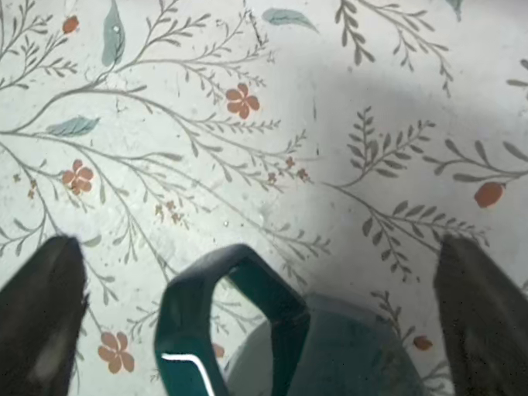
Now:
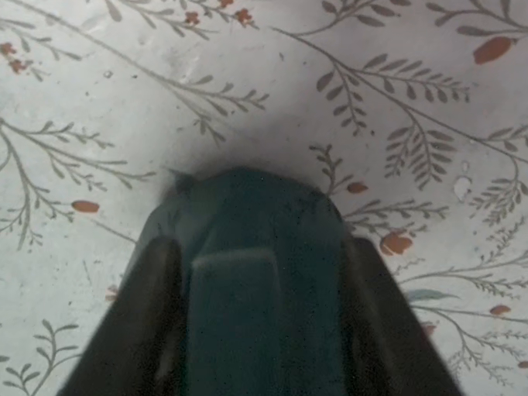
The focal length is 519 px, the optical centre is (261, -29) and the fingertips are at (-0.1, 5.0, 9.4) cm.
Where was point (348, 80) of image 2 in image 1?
[385, 226]
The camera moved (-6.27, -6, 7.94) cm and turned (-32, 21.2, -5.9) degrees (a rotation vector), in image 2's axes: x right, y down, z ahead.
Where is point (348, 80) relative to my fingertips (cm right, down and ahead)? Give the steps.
Same point in image 1: (385, 226)
Lens distortion: small
With the camera's turn undone = (385, 226) rotated by (32, -21.2, 5.9) degrees = (174, -85)
Shift in x = 174 − 348 = -174 px
Pixels from centre = 174 − 261 = -87 px
Depth = (focal length × move right − pixels from centre × move ahead) / shift = (519 × (-6.27) − (-87) × 7.94) / (-174) = (-3254.13 − (-690.78)) / (-174) = -2563.35 / (-174) = 14.7 cm
Right of the camera ≈ 2.5 cm
Down from the camera ≈ 2.9 cm
Offset = (right, down, depth) − fingertips = (2.5, 2.9, 14.7) − (-0.1, 5.0, 9.4) = (2.6, -2.1, 5.3) cm
Would closing now pinch that exact spot? no
